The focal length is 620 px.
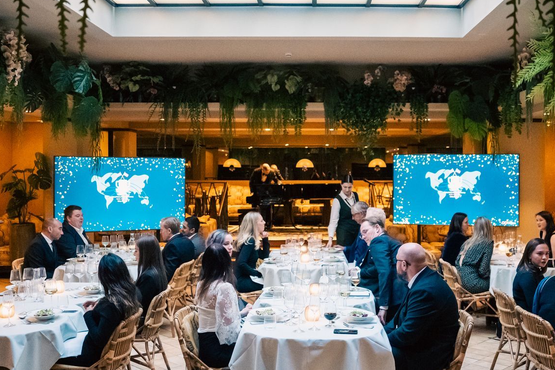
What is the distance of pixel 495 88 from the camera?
9.71m

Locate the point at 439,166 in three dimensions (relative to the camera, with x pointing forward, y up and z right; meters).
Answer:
(10.99, 0.34, 2.95)

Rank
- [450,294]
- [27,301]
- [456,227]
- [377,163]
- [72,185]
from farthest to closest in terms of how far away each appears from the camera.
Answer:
[377,163]
[72,185]
[456,227]
[27,301]
[450,294]

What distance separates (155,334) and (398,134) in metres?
13.0

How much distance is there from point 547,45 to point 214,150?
47.0 feet

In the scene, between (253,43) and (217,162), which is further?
(217,162)

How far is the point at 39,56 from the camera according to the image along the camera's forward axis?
9253 mm

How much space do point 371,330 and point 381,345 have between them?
0.52ft

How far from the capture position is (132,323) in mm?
5057

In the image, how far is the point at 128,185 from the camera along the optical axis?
11141mm

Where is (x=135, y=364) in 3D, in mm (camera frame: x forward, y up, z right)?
(6837, -1947, -1521)

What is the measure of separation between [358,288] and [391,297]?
0.40 m

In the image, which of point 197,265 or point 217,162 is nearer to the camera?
point 197,265

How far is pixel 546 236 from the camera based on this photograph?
7.85m

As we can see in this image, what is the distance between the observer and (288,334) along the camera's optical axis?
4487 mm

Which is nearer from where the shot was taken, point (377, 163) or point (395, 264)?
point (395, 264)

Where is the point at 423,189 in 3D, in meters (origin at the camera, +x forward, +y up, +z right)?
(11.07, -0.09, 2.66)

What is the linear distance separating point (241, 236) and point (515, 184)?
5548 mm

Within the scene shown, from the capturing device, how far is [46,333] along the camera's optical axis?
4825mm

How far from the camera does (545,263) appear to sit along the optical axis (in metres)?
5.82

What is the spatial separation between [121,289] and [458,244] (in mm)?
4943

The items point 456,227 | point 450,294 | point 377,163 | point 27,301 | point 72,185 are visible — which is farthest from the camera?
point 377,163

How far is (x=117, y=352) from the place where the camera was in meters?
5.05
